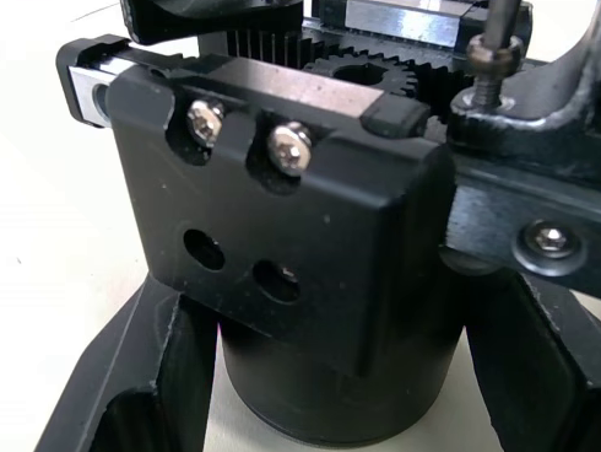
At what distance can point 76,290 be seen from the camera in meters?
0.12

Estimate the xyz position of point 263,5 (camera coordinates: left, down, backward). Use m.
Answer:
(0.006, -0.035, -0.075)

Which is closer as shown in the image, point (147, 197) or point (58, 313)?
point (147, 197)

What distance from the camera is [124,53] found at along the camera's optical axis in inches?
2.61

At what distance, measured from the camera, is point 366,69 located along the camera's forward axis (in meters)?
0.07

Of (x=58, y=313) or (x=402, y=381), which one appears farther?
(x=58, y=313)

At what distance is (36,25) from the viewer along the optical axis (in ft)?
0.87

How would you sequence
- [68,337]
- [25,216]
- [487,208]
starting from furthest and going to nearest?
[25,216]
[68,337]
[487,208]

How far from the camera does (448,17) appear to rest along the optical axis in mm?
66

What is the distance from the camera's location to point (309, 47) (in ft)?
0.23

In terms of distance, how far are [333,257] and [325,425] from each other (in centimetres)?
4.2

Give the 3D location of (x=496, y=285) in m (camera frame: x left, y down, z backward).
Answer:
(-0.029, 0.009, -0.073)

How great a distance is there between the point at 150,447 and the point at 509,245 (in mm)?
50

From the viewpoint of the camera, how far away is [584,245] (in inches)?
1.90

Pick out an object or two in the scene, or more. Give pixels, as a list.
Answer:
- screw (496,49)

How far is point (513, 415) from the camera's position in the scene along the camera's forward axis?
70mm

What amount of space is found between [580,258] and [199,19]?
0.193 feet

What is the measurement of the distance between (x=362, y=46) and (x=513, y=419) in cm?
5.9
